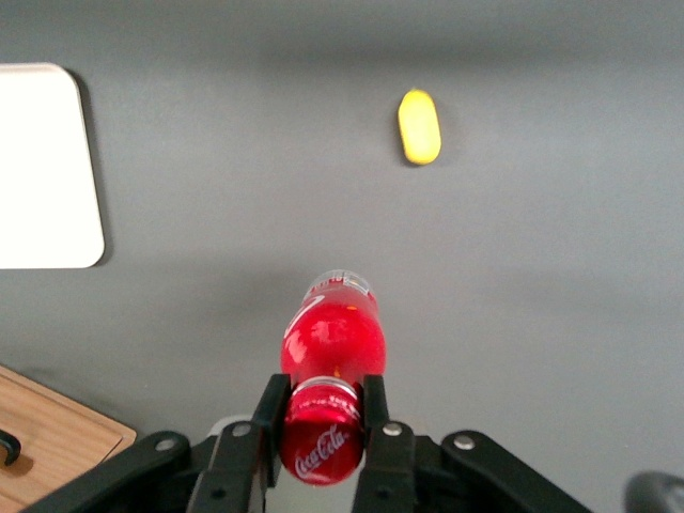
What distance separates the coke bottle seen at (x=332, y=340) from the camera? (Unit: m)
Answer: 0.169m
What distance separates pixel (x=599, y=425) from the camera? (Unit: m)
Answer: 0.617m
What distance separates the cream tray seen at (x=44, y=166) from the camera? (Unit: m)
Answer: 0.550m
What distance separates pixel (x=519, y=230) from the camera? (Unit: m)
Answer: 0.551m
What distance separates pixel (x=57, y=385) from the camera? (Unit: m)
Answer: 0.629m
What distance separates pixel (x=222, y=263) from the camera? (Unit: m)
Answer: 0.575m
